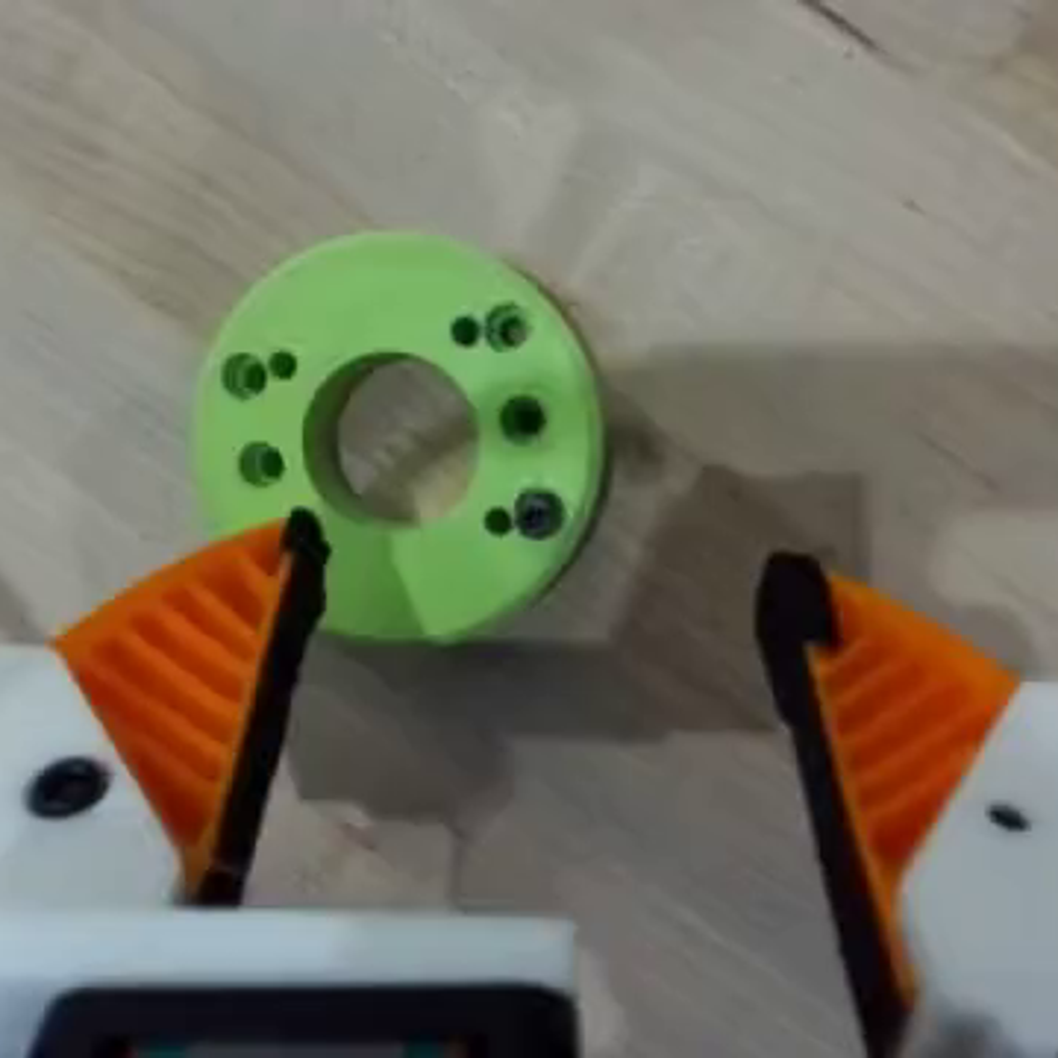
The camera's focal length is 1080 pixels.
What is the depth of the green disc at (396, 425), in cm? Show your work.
True span ≈ 8.9 cm
Endpoints: (247, 292), (561, 572)
Apparent span = √((561 - 247)² + (572 - 292)²) = 421 px
Depth = focal length · true span / apparent span = 1080 · 8.9 / 421 = 22.8 cm
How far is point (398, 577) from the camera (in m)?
0.227
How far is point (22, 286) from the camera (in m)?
0.252
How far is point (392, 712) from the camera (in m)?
0.250
